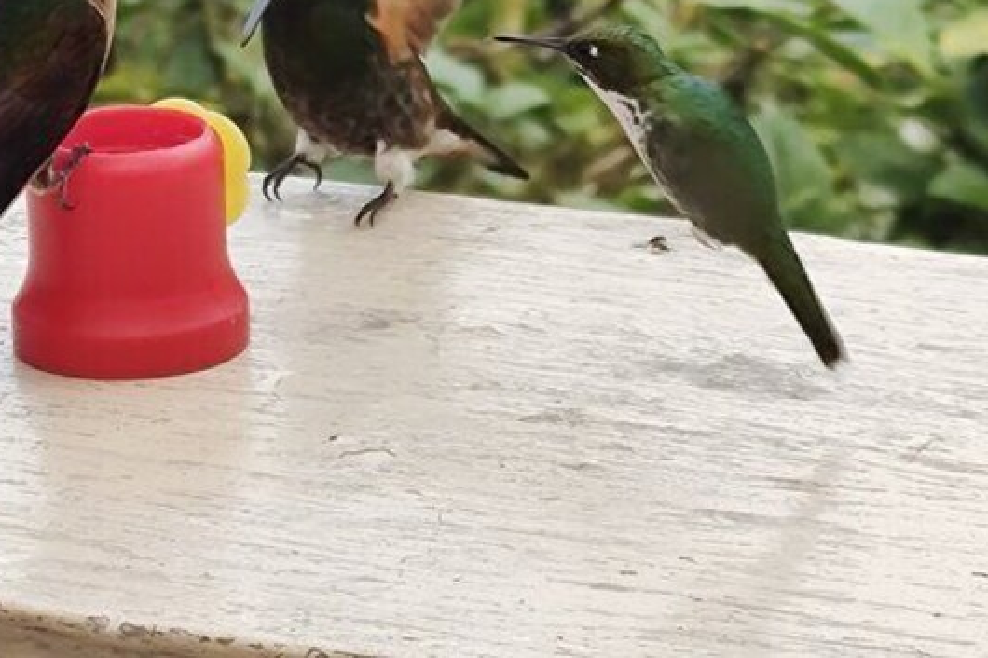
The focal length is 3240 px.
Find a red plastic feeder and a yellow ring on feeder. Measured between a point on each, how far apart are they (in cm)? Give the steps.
Red plastic feeder: pixel (133, 254), depth ~ 59.7 cm
Yellow ring on feeder: pixel (228, 151), depth ~ 65.4 cm
Difference across the image ~ 2.6 cm
Depth difference = 65.4 - 59.7 = 5.7 cm
Distance = sqrt(difference across the image**2 + depth difference**2) = sqrt(2.6**2 + 5.7**2) = 6.3 cm
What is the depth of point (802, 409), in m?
0.588
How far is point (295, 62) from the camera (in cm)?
66.6
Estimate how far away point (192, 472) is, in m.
0.558
